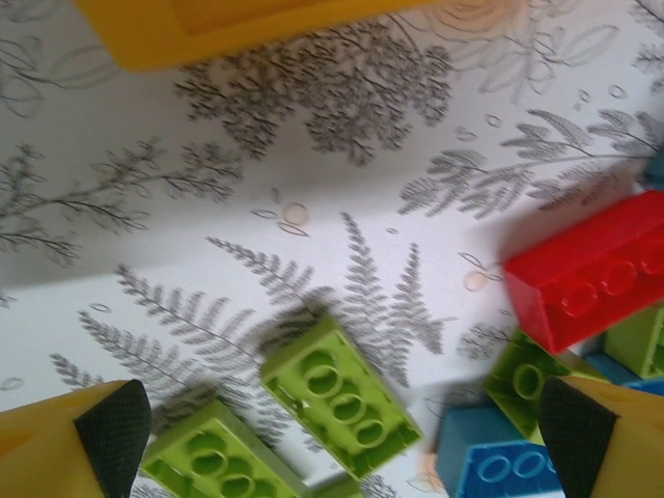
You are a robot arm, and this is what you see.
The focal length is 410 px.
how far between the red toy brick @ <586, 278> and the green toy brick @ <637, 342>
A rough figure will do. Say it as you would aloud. Five centimetres
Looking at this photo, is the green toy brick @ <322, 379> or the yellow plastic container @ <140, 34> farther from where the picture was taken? The green toy brick
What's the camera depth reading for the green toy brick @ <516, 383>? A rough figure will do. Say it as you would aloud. Sixteen centimetres
